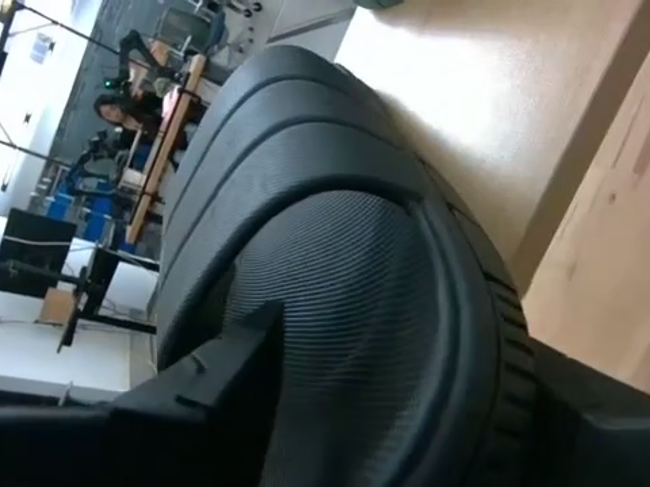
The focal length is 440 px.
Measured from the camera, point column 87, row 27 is 3.38m away.
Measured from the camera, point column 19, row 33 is 3.31m away.
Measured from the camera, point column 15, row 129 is 3.50m away.
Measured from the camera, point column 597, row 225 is 0.26m away.
